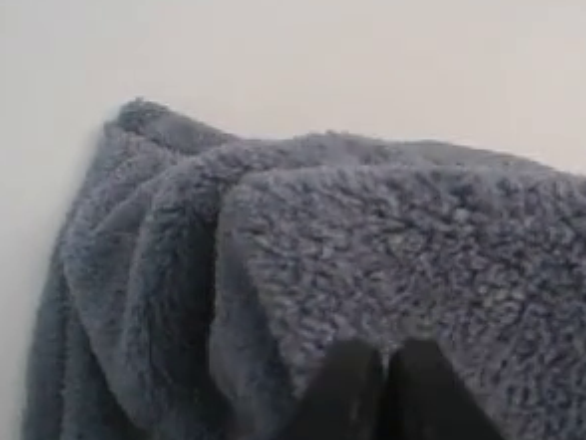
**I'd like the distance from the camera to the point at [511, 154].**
282 mm.

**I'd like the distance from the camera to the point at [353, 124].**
299 mm.

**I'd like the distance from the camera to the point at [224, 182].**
205 mm.

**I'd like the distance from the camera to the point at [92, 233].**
273 mm.

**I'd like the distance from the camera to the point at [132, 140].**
309 mm.

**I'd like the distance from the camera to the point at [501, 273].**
150 mm.

